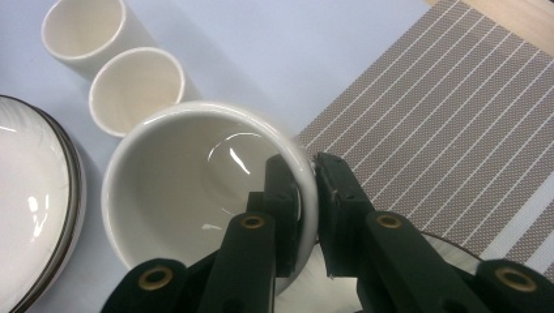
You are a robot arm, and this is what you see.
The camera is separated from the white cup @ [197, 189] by 15 centimeters.
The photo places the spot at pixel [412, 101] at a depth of 23 centimeters.
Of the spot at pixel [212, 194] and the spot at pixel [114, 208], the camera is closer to the spot at pixel [114, 208].
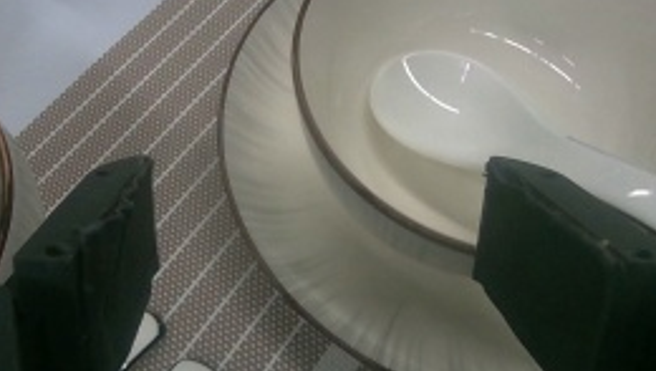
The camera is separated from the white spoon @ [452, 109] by 18 centimeters.
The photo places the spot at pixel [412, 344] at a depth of 17 centimeters.
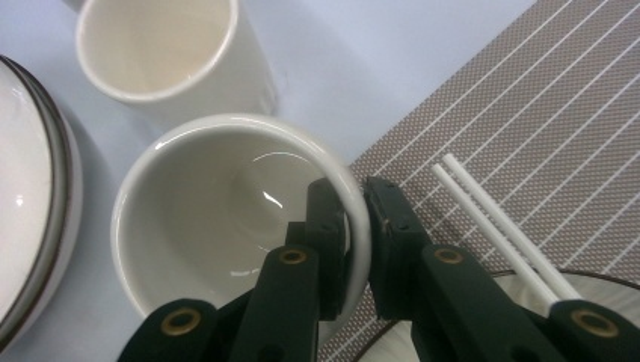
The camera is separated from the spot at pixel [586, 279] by 12 centimeters.
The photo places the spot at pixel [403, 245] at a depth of 8 centimeters.
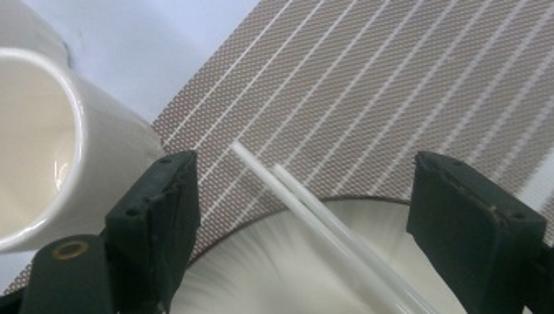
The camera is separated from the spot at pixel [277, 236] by 14 centimeters.
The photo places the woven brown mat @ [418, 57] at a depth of 17 centimeters.
